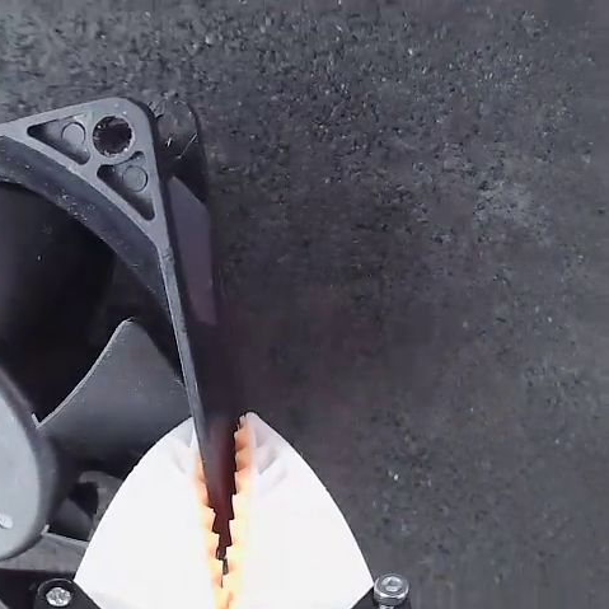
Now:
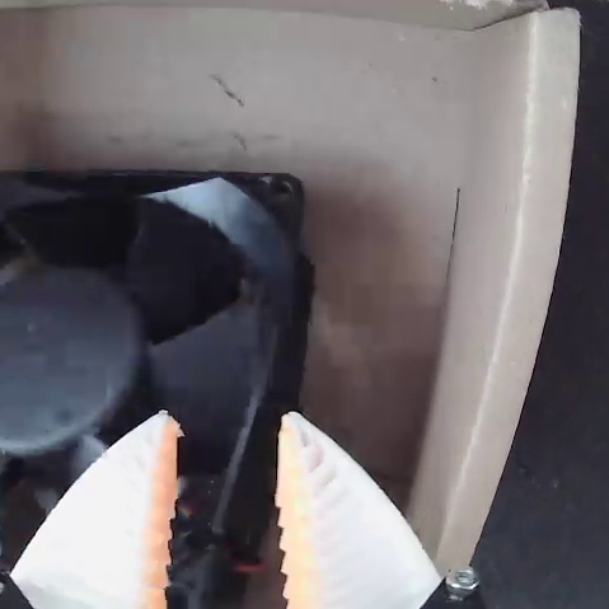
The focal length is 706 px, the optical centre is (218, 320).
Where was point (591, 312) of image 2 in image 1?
out of view
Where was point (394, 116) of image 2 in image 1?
out of view
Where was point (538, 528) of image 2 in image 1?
out of view
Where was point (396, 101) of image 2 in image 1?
out of view
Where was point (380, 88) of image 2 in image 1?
out of view
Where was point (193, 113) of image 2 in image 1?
out of view
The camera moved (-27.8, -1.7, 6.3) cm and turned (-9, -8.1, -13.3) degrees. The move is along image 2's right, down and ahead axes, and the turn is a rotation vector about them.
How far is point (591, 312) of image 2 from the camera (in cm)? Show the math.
In image 1: out of view, so can't triangulate
Estimated depth ~ 15.5 cm
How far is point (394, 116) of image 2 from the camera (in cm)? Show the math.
In image 1: out of view, so can't triangulate
Estimated depth ~ 15.3 cm
